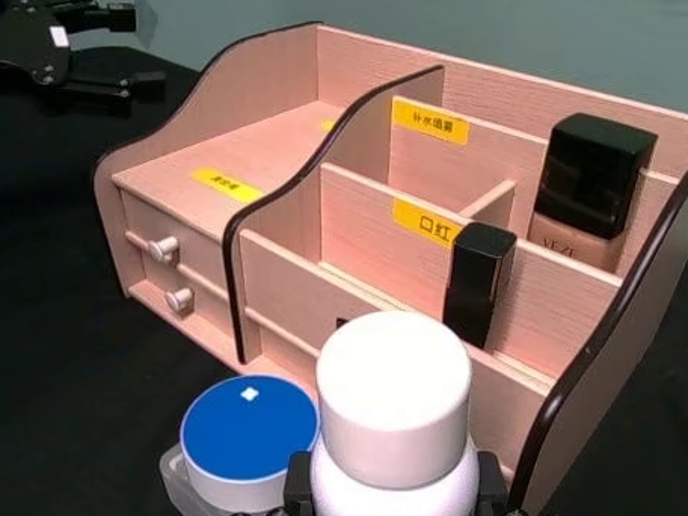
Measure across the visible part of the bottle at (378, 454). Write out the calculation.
Actual span: about 3.9 cm
Edges: (313, 457), (476, 451)
Span in pixels = sqrt((476 - 313)^2 + (457 - 451)^2) = 163 px
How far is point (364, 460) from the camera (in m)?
0.123
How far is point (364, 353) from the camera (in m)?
0.129
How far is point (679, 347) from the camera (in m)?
0.351
